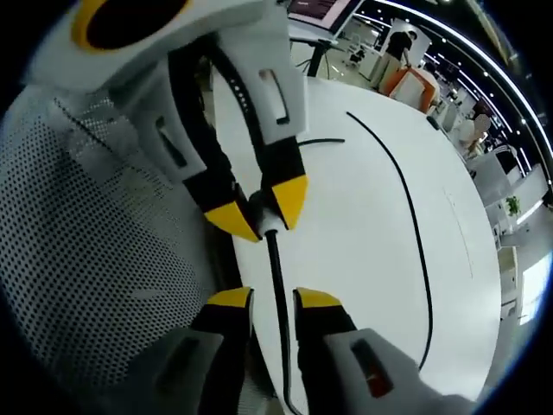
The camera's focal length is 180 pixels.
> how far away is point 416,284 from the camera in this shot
9 inches
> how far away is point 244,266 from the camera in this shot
7 inches
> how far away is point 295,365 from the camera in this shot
6 inches
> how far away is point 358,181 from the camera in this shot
11 inches
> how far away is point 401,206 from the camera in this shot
11 inches
